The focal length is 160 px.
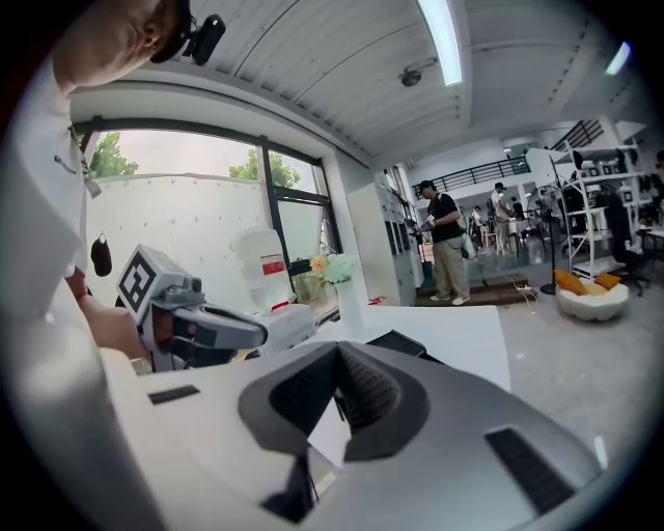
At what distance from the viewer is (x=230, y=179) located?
1172mm

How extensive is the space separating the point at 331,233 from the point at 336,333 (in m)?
1.622

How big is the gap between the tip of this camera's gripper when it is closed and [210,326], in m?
0.132

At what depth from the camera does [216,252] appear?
1.053m

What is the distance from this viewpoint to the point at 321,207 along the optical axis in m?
2.084

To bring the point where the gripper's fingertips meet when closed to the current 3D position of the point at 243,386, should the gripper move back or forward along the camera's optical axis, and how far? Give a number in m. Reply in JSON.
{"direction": "back", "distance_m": 0.058}

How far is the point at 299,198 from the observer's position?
68.27 inches

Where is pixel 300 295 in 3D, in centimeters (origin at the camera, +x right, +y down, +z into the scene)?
(-43.6, 35.7, 182.2)

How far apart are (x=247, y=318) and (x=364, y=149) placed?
3200 mm

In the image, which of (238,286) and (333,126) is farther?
(333,126)

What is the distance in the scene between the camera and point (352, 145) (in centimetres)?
218.9

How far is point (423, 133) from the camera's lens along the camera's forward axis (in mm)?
2016

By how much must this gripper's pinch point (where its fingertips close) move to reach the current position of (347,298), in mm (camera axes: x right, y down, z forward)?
(48, 80, 514)

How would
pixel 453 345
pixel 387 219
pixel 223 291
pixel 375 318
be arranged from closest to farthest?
pixel 453 345, pixel 375 318, pixel 223 291, pixel 387 219

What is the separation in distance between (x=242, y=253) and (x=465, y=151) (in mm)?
8419

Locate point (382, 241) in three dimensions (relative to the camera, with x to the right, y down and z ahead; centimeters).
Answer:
(52.2, -27.7, 174.1)

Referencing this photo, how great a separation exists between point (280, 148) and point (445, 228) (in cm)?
234.9

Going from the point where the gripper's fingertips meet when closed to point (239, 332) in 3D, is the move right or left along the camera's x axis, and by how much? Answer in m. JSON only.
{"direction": "left", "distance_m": 0.100}

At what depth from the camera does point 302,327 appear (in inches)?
33.58

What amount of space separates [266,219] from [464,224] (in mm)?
2394

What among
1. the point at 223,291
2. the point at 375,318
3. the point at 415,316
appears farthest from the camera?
the point at 223,291

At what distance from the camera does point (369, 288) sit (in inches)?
76.88

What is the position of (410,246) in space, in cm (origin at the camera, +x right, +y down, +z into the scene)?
(117.9, -30.5, 236.5)

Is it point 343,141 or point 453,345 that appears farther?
point 343,141

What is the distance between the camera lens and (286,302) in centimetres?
86.6

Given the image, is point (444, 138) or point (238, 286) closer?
point (238, 286)

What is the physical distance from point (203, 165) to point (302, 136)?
1.166 metres
